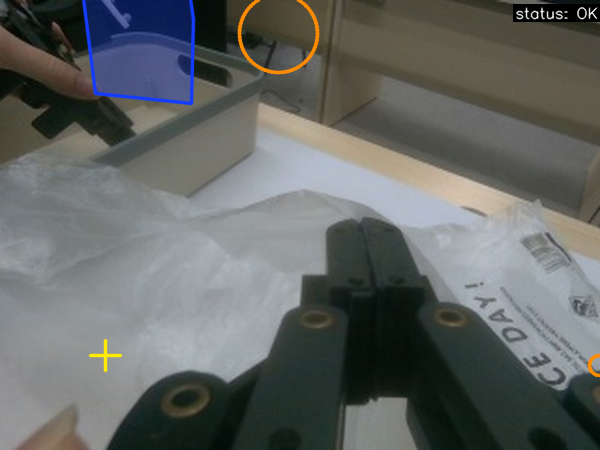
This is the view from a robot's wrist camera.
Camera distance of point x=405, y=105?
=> 2298 millimetres.
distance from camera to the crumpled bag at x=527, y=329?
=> 279 millimetres.
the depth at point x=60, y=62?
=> 292 millimetres.
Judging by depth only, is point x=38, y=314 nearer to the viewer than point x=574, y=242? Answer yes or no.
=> Yes.
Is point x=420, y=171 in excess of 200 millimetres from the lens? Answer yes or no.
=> Yes.
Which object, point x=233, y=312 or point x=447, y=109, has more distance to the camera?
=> Point x=447, y=109.
